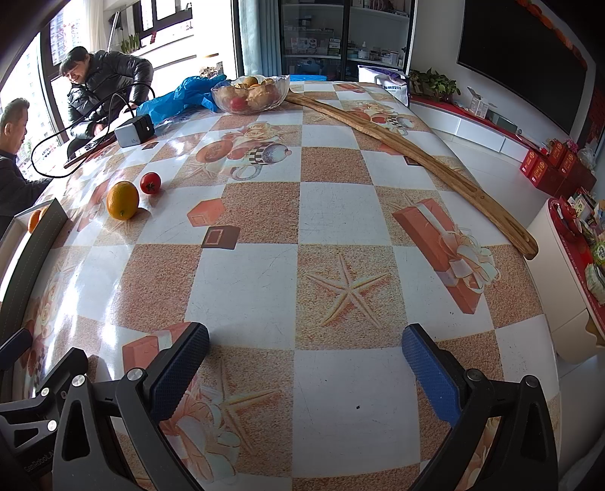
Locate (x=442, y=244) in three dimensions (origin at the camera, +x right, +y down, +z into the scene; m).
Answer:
(0.099, -0.010, 0.148)

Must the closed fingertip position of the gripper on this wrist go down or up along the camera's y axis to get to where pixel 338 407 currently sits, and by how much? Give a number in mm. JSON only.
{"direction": "down", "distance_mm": 33}

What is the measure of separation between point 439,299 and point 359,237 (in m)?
0.066

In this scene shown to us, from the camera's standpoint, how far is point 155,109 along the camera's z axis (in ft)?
0.922

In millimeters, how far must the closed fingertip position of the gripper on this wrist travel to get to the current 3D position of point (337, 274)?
33

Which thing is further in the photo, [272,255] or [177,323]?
[272,255]

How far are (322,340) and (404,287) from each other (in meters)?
0.059

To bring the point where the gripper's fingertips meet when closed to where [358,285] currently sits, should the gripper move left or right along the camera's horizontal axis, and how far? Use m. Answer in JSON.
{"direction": "right", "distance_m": 0.029}

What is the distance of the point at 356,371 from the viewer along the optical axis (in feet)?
0.336

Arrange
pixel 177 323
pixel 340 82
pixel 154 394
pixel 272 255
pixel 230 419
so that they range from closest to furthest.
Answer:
pixel 154 394, pixel 230 419, pixel 177 323, pixel 272 255, pixel 340 82

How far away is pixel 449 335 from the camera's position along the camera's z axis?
110 millimetres

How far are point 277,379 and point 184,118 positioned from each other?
0.423 metres

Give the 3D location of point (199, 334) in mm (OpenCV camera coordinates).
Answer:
(-49, 36, 98)

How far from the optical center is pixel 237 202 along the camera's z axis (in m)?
0.172

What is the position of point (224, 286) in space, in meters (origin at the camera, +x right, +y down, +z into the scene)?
(-0.047, 0.016, 0.129)

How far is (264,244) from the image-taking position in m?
0.148

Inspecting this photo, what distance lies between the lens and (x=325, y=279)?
0.436 feet

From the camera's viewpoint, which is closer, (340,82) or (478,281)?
(478,281)

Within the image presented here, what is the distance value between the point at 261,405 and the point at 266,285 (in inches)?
2.58

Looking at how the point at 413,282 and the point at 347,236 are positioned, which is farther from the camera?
the point at 347,236

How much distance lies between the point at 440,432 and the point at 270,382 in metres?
0.092

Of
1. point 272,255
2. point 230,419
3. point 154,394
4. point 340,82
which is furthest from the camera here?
point 340,82

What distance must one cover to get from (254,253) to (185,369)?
0.272 ft

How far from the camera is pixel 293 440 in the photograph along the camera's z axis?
8.2 centimetres

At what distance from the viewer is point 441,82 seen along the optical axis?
123.0 centimetres

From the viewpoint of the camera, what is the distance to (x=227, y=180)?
0.189m

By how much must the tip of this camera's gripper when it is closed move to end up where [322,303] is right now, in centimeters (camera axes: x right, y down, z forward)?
(0.8, -1.2, -0.5)
